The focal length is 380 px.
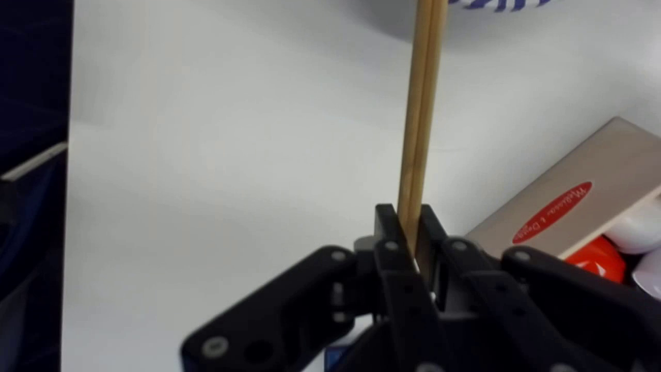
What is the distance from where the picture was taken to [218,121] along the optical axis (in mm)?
231

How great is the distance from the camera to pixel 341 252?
0.398ft

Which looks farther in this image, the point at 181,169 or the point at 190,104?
the point at 181,169

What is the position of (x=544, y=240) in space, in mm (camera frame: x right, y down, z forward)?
(123, 31, 221)

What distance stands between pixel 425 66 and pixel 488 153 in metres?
0.139

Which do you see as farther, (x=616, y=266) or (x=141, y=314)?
(x=141, y=314)

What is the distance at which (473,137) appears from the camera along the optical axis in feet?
0.784

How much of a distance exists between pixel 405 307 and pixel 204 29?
0.184m

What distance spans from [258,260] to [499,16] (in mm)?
223

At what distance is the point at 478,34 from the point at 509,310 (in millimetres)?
169

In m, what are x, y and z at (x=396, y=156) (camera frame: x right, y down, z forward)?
(0.041, -0.020, 0.244)

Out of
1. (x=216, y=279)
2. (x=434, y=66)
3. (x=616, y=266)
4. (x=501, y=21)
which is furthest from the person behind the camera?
(x=216, y=279)

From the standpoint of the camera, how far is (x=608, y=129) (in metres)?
0.233

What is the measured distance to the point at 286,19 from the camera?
0.668 feet

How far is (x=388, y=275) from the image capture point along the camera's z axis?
104 millimetres

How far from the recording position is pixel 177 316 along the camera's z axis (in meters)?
0.313

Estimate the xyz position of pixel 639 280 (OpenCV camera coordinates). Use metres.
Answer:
(0.190, 0.058, 0.235)

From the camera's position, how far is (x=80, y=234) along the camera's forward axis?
0.890 feet

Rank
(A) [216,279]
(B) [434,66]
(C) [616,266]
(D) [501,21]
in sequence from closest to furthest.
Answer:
1. (B) [434,66]
2. (D) [501,21]
3. (C) [616,266]
4. (A) [216,279]

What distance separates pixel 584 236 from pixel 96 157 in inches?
11.47

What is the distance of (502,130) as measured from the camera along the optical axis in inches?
9.33

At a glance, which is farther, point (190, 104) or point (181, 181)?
point (181, 181)
